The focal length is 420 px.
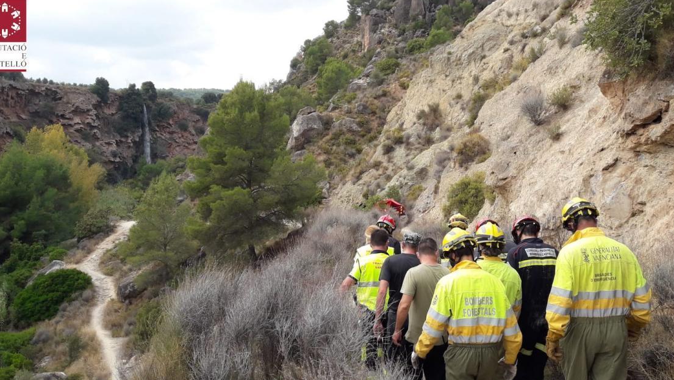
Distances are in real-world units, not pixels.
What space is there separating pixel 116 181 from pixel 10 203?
40.1 meters

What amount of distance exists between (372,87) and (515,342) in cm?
3053

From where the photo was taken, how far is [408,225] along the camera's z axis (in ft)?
44.5

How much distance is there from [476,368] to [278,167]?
50.3 ft

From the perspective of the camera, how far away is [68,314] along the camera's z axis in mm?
20248

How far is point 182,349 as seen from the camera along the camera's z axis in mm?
5062

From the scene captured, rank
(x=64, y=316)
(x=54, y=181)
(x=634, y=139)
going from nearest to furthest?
(x=634, y=139), (x=64, y=316), (x=54, y=181)

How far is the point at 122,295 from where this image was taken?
21.7 m

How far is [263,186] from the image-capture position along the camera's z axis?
18451mm

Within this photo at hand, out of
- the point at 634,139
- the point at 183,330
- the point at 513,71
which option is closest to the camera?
the point at 183,330

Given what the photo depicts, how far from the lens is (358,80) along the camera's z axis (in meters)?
34.8

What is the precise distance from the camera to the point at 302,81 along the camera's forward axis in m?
54.5

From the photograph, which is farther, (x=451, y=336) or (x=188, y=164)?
(x=188, y=164)

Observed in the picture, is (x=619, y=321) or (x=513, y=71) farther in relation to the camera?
(x=513, y=71)

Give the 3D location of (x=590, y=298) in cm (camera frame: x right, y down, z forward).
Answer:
(188, 80, 309)

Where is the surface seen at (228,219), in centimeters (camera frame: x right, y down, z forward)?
(-440, 118, 1688)

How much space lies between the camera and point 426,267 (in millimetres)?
3851

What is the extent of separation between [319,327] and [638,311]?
3210 mm

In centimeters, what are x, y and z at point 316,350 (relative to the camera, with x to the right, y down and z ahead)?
(-24, 187, 486)

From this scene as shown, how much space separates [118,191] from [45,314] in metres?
33.8

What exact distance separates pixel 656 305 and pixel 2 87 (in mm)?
72503

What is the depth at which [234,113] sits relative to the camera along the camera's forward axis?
707 inches
